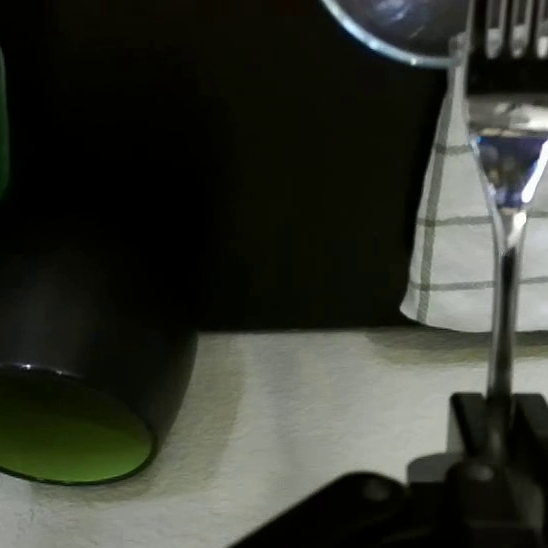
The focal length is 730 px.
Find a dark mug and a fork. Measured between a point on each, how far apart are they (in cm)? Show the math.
Dark mug: pixel (52, 386), depth ≈ 28.1 cm
Fork: pixel (523, 48), depth ≈ 15.5 cm
Offset in the image plane ≈ 17.0 cm
Depth offset = 28.1 - 15.5 = 12.6 cm
Total distance = √(offset in the image plane² + depth offset²) = √(17.0² + 12.6²) = 21.2 cm
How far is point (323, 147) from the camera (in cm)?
32.3
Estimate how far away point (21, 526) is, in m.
0.348
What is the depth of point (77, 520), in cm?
35.1
